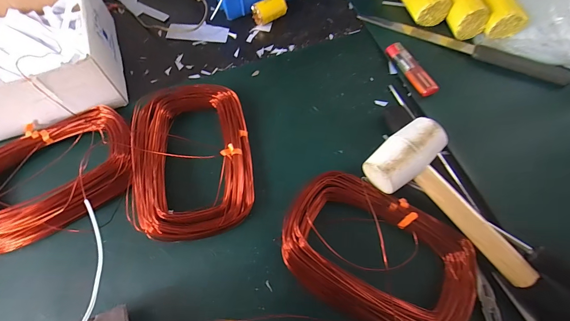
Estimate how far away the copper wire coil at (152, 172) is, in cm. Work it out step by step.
Edge pixels: (190, 84), (190, 240)
Real size ~ 17.2 cm
Size in pixels = 240 - 84 = 156 px
Focal length ~ 290 px
Distance = focal length * real size / size in pixels = 290 * 17.2 / 156 = 32.0 cm
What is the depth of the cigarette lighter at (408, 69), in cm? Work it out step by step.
Edge pixels: (390, 44), (432, 94)
Real size ~ 8.6 cm
Size in pixels = sqrt((432 - 390)**2 + (94 - 44)**2) = 65 px
Distance = focal length * real size / size in pixels = 290 * 8.6 / 65 = 38.4 cm
